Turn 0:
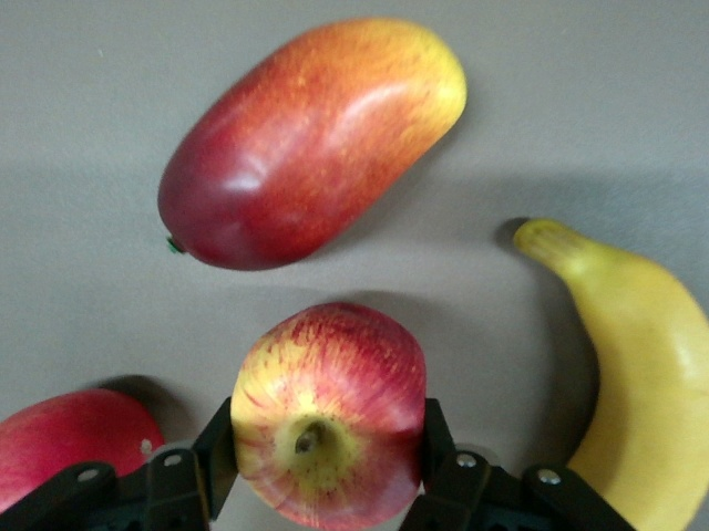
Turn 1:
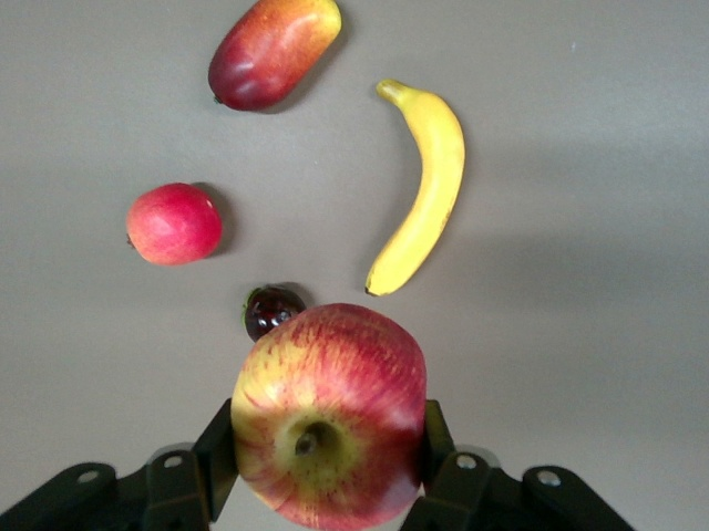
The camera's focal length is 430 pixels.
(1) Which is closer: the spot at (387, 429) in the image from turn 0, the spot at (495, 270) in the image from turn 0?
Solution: the spot at (387, 429) in the image from turn 0
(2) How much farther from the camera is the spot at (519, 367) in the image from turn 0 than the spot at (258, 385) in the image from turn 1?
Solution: 68 millimetres
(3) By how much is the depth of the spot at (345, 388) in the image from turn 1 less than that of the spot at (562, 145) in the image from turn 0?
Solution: 57 millimetres
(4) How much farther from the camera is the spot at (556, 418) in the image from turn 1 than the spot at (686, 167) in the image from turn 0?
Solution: 266 millimetres
